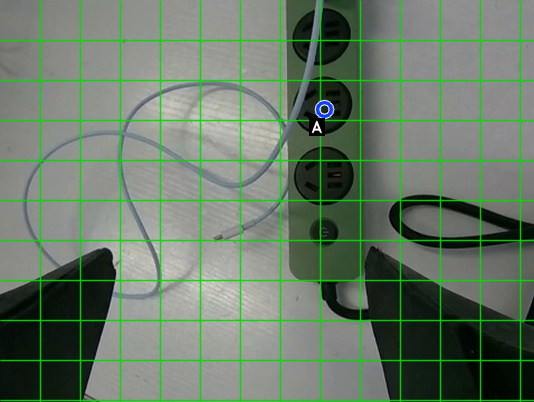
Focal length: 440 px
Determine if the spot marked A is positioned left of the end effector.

No.

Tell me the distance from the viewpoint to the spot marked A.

10.8 in.

